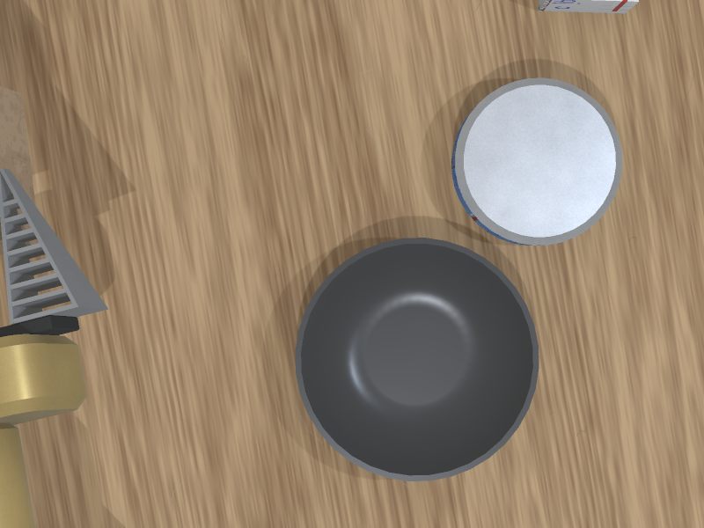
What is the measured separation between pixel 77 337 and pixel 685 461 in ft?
1.08

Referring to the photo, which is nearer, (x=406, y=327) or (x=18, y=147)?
(x=18, y=147)

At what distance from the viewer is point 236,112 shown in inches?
30.22

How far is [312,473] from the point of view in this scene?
2.523 feet

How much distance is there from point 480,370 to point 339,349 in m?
0.07

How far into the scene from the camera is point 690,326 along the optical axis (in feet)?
2.52

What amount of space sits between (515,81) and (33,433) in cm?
31.2

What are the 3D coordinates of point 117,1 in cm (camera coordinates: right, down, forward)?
(-12.4, -13.9, 76.7)

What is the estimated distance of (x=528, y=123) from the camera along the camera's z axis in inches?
28.85

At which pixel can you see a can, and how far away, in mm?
(537, 162), 733 mm

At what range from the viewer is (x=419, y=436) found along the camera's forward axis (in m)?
0.76

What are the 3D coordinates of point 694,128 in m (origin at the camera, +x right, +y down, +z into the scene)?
(0.181, -0.072, 0.768)

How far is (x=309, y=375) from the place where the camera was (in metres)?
0.74

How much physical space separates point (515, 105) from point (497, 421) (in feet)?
0.53

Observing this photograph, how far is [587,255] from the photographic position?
76.8 centimetres

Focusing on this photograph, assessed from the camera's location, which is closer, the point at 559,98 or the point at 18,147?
the point at 18,147

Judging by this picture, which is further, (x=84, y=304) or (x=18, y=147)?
(x=18, y=147)

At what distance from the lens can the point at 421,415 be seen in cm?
76.5
